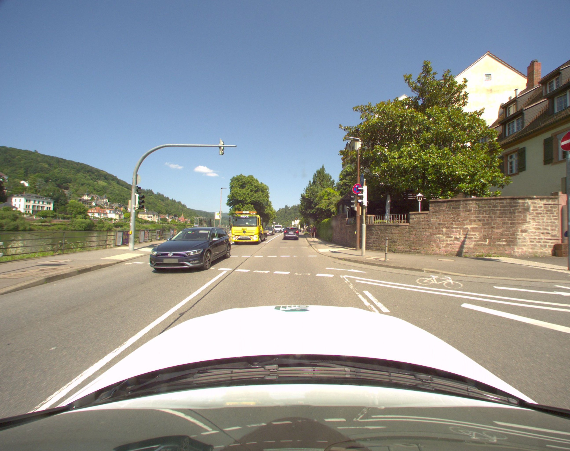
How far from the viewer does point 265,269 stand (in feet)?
24.6

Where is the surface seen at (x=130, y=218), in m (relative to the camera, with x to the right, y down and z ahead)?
(-9.11, -0.32, 12.26)

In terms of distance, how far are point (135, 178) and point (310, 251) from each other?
11123mm

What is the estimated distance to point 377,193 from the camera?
15.2 metres

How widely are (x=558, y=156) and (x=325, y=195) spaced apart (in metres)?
18.5

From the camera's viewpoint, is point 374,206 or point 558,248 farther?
point 374,206

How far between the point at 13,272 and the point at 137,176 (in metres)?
7.45

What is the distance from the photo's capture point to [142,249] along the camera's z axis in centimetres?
1331

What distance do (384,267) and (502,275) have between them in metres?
3.00

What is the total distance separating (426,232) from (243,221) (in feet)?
46.9

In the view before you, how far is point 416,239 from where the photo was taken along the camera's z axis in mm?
10080

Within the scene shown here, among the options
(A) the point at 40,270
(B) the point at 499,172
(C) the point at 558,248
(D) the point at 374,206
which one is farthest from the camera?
(D) the point at 374,206

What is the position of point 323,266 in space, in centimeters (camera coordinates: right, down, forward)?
(127, 152, 780)

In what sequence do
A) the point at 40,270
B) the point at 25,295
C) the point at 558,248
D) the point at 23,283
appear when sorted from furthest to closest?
the point at 558,248 → the point at 40,270 → the point at 23,283 → the point at 25,295

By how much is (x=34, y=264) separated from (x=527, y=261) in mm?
17390

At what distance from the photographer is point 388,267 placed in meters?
7.30

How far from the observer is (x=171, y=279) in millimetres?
6382

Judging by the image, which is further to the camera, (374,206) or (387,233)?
(374,206)

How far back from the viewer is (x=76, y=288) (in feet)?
17.8

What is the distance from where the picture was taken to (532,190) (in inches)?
497

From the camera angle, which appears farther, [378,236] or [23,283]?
[378,236]

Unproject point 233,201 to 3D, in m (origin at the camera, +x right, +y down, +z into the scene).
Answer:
(-16.39, -6.61, 62.78)

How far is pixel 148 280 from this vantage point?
6133 mm
